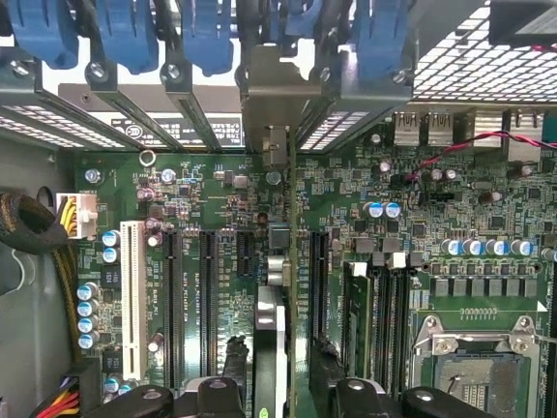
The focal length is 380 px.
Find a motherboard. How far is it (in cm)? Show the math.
Position in the image: (422, 278)
Edge pixels: (82, 309), (553, 276)
Span in pixels = √((553 − 82)² + (309 − 276)²) = 472 px
True span ≈ 27.0 cm
Distance from the camera = focal length × true span ÷ span in pixels = 380 × 27.0 ÷ 472 = 21.7 cm
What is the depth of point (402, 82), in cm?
10.4
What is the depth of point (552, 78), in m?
0.144
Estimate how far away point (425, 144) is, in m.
0.199
